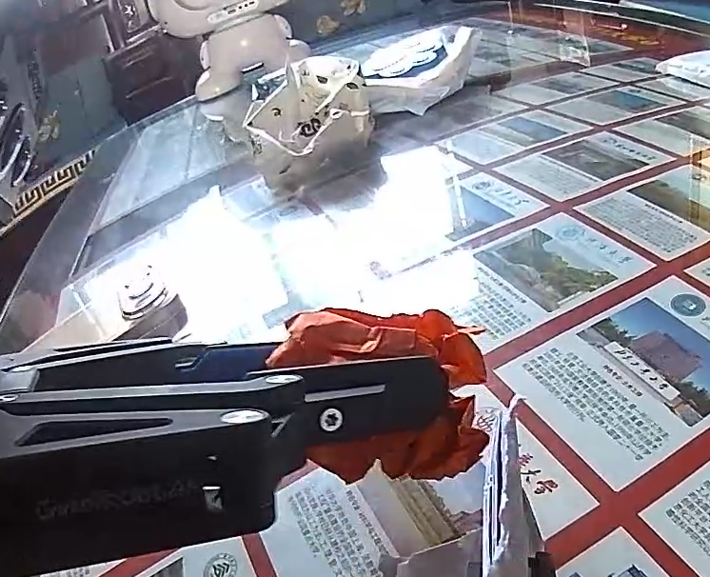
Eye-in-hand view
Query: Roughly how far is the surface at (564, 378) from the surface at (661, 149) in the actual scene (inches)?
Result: 9.1 inches.
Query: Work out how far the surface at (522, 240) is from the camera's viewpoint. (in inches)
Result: 11.6 inches.
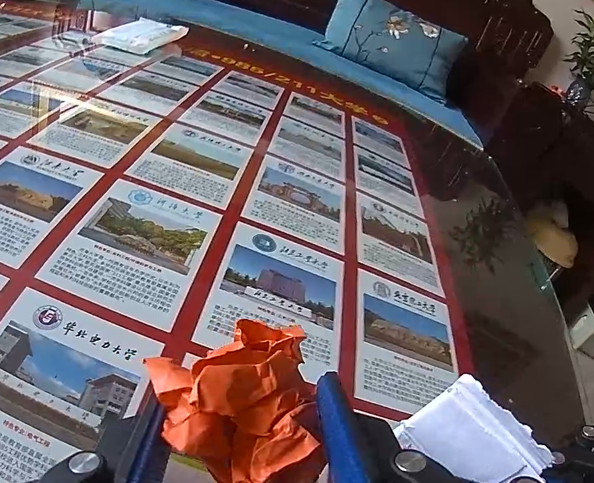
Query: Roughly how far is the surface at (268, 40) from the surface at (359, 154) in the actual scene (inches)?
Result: 35.2 inches.
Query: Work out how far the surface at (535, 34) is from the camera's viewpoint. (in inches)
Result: 51.6 inches.
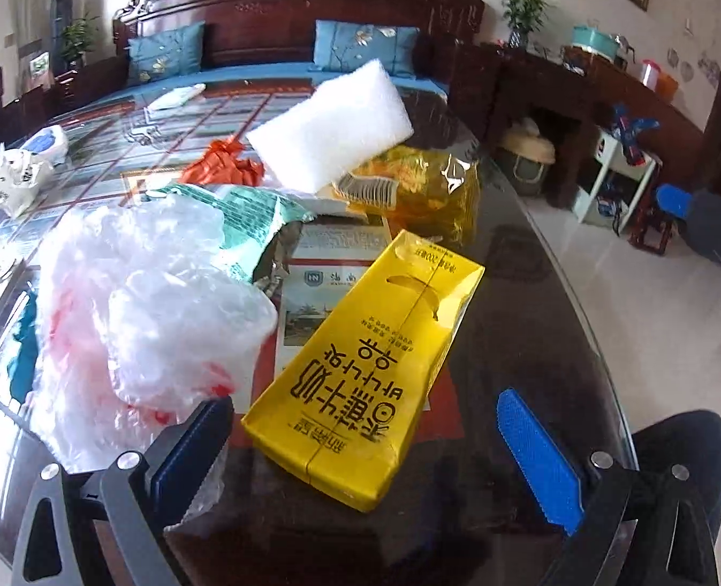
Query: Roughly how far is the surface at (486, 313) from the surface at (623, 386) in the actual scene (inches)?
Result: 39.6 inches.
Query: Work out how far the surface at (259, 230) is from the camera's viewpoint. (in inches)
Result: 6.1 inches.
